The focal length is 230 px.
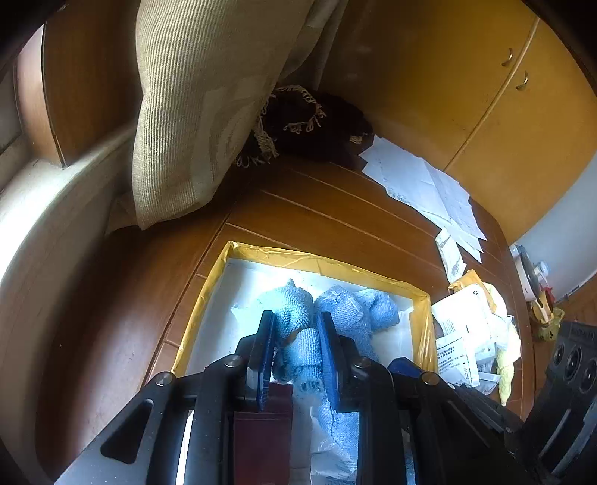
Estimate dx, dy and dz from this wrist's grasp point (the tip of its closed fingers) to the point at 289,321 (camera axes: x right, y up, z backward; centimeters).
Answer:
(-0.2, 0.0, 1.0)

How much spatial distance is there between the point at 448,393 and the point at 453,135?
23.55 inches

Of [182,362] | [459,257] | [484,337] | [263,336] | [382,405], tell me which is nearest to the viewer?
[382,405]

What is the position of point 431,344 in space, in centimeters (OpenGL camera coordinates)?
(11.7, -7.4, -16.0)

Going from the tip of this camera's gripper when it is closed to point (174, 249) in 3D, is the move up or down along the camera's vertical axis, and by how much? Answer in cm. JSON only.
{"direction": "up", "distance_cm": 4.2}

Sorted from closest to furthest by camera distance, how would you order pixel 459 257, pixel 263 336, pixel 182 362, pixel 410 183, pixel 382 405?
pixel 382 405 → pixel 263 336 → pixel 182 362 → pixel 459 257 → pixel 410 183

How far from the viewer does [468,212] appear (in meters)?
0.424

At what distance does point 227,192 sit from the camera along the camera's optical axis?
9.72 inches

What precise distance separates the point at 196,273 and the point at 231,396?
14.2 centimetres

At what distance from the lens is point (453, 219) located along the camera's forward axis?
0.373 metres

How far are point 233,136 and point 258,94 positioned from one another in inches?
1.95

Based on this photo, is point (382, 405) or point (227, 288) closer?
point (382, 405)

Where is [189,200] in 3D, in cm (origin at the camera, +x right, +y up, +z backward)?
(-9.1, 4.9, -18.0)

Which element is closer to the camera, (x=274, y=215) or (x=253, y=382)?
(x=253, y=382)

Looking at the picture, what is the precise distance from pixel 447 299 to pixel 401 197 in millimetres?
207

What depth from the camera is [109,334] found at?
0.134m

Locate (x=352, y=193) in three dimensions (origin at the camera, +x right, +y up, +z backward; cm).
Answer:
(8.2, 9.0, -31.0)

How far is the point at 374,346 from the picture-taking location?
18.8 cm

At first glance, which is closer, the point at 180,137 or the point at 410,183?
the point at 180,137

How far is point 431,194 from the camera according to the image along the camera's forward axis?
385 mm

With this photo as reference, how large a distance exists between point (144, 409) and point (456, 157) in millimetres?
689

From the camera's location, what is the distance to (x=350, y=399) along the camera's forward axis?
6.8 cm

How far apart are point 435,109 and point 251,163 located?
455 mm

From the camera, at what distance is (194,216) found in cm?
21.7

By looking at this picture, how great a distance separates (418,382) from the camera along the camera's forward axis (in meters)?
0.067

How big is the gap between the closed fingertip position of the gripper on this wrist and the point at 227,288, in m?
0.075

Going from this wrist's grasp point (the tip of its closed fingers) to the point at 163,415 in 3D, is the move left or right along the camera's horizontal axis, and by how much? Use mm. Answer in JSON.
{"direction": "left", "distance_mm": 40}
